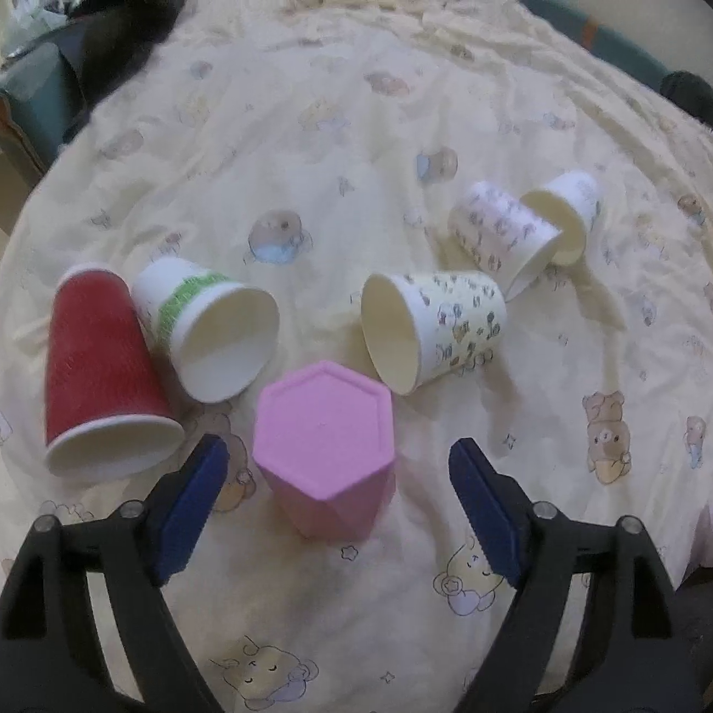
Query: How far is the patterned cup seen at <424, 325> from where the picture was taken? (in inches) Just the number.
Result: 6.2
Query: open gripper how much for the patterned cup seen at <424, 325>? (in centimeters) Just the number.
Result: 5.6
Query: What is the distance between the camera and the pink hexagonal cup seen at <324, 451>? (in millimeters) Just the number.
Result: 105
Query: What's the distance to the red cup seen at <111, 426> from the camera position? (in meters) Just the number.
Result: 0.123
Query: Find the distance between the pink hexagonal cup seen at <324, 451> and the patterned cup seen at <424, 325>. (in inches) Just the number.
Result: 3.2
